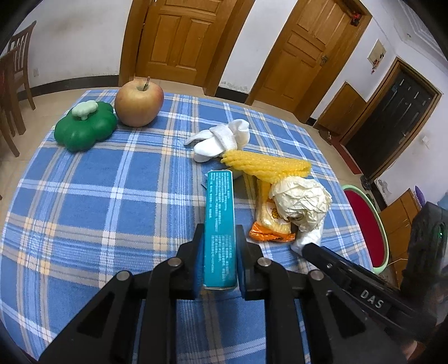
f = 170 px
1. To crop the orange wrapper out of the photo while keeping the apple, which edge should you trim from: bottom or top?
bottom
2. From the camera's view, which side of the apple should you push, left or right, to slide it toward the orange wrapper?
left
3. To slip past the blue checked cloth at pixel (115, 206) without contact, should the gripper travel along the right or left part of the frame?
right
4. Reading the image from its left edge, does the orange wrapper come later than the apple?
yes
